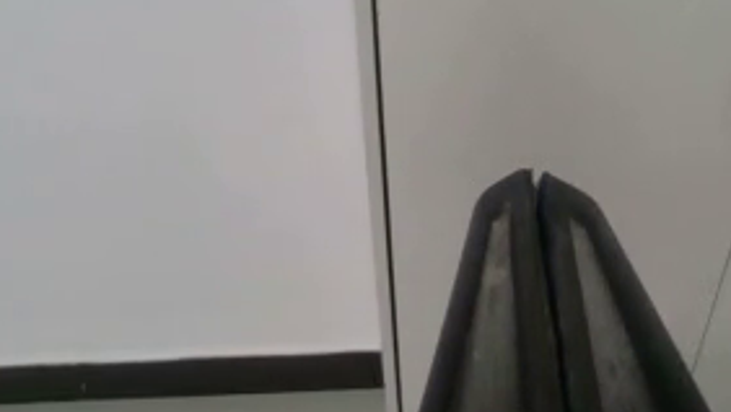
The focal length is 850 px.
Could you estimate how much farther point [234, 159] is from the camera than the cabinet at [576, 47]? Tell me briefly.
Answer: With the cabinet at [576, 47] set to zero depth, point [234, 159] sits at 360 mm.
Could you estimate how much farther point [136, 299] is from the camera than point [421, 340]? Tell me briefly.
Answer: With point [421, 340] set to zero depth, point [136, 299] sits at 345 mm.
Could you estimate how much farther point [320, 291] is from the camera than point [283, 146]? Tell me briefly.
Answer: With point [283, 146] set to zero depth, point [320, 291] sits at 123 mm.
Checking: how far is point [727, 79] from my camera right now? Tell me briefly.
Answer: The estimated depth of point [727, 79] from the camera is 436 mm.
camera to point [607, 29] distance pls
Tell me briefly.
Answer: The camera is separated from point [607, 29] by 413 mm.
